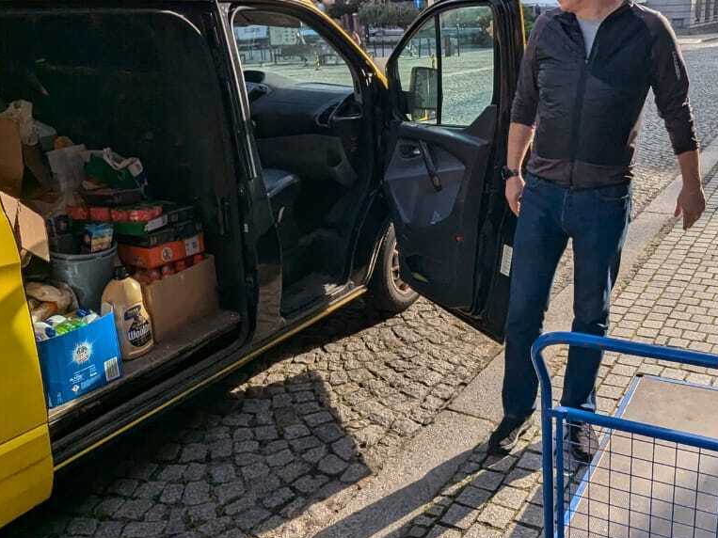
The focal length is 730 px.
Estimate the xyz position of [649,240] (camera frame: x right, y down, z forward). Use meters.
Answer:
(2.45, -0.24, 5.86)

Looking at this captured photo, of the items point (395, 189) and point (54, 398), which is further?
point (395, 189)

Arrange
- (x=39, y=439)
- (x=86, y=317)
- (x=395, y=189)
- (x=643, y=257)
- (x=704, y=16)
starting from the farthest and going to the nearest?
1. (x=704, y=16)
2. (x=643, y=257)
3. (x=395, y=189)
4. (x=86, y=317)
5. (x=39, y=439)

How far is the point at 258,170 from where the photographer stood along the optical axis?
3.52m

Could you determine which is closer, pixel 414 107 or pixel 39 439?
pixel 39 439

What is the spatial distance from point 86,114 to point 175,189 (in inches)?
28.0

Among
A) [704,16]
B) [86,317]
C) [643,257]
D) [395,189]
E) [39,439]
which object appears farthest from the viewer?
[704,16]

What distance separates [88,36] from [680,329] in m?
3.72

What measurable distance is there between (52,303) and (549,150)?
2178 mm

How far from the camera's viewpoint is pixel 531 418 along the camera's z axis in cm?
352

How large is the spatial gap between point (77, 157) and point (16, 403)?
63.4 inches

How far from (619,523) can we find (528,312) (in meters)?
0.99

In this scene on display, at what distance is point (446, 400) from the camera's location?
3840 millimetres

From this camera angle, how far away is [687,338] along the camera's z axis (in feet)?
13.6

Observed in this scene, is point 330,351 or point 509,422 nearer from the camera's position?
point 509,422

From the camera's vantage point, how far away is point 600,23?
274 centimetres

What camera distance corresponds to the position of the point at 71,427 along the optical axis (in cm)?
301

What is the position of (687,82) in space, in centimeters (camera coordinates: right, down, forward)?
(135, -77, 280)

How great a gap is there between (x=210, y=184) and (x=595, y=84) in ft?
6.29

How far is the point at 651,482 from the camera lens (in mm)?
2322

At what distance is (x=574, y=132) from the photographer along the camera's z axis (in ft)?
9.15

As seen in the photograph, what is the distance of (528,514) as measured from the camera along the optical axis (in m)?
2.86

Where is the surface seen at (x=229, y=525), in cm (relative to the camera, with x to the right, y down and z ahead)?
(-50, 101, 307)
